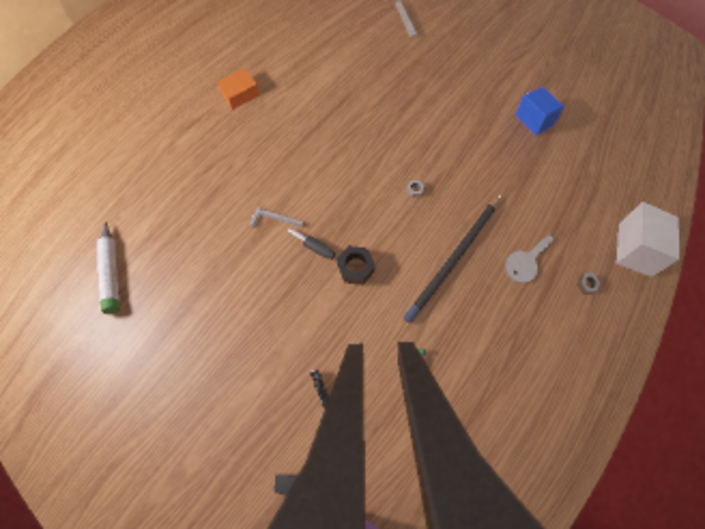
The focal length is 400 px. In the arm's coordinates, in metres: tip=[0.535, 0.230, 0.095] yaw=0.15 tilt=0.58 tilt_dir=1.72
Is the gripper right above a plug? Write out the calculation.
Plug: at (314, 246)
Going straight down, the gripper lands at: (375, 381)
Offset right in the image ≈ -0.043 m
Offset up in the image ≈ 0.103 m
Image right, in the arm's axes = (cos(yaw), sin(yaw)) = (cos(0.15), sin(0.15)) = (0.989, 0.149)
Image up, in the arm's axes = (-sin(yaw), cos(yaw)) = (-0.149, 0.989)
Move = offset right * image right + offset up * image up = -0.043 * (0.989, 0.149) + 0.103 * (-0.149, 0.989) = (-0.058, 0.095) m
Target = tip + move = (0.535, 0.230) + (-0.058, 0.095) = (0.477, 0.325) m
Length of the move = sqrt((-0.058)^2 + 0.095^2) = 0.111 m
Lined up (within 0.02 m)? 0.111 >= 0.02, so no
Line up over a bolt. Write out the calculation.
Bolt: at (319, 388)
Going straight down, the gripper lands at: (375, 381)
Offset right in the image ≈ -0.038 m
Offset up in the image ≈ -0.005 m
Image right, in the arm's axes = (cos(yaw), sin(yaw)) = (cos(0.15), sin(0.15)) = (0.989, 0.149)
Image up, in the arm's axes = (-sin(yaw), cos(yaw)) = (-0.149, 0.989)
Move = offset right * image right + offset up * image up = -0.038 * (0.989, 0.149) + (-0.005) * (-0.149, 0.989) = (-0.037, -0.011) m
Target = tip + move = (0.535, 0.230) + (-0.037, -0.011) = (0.498, 0.219) m
Length of the move = sqrt((-0.037)^2 + (-0.011)^2) = 0.039 m
Lined up before moving (within 0.02 m)? 0.039 >= 0.02, so no
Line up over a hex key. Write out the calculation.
Hex key: at (274, 216)
Going straight down, the gripper lands at: (375, 381)
Offset right in the image ≈ -0.079 m
Offset up in the image ≈ 0.132 m
Image right, in the arm's axes = (cos(yaw), sin(yaw)) = (cos(0.15), sin(0.15)) = (0.989, 0.149)
Image up, in the arm's axes = (-sin(yaw), cos(yaw)) = (-0.149, 0.989)
Move = offset right * image right + offset up * image up = -0.079 * (0.989, 0.149) + 0.132 * (-0.149, 0.989) = (-0.098, 0.119) m
Target = tip + move = (0.535, 0.230) + (-0.098, 0.119) = (0.437, 0.349) m
Length of the move = sqrt((-0.098)^2 + 0.119^2) = 0.154 m
Lined up before moving (within 0.02 m)? 0.154 >= 0.02, so no
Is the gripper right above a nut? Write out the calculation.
Nut: at (351, 256)
Going straight down, the gripper lands at: (375, 381)
Offset right in the image ≈ -0.015 m
Offset up in the image ≈ 0.094 m
Image right, in the arm's axes = (cos(yaw), sin(yaw)) = (cos(0.15), sin(0.15)) = (0.989, 0.149)
Image up, in the arm's axes = (-sin(yaw), cos(yaw)) = (-0.149, 0.989)
Move = offset right * image right + offset up * image up = -0.015 * (0.989, 0.149) + 0.094 * (-0.149, 0.989) = (-0.029, 0.091) m
Target = tip + move = (0.535, 0.230) + (-0.029, 0.091) = (0.506, 0.321) m
Length of the move = sqrt((-0.029)^2 + 0.091^2) = 0.096 m
Lined up (within 0.02 m)? 0.096 >= 0.02, so no
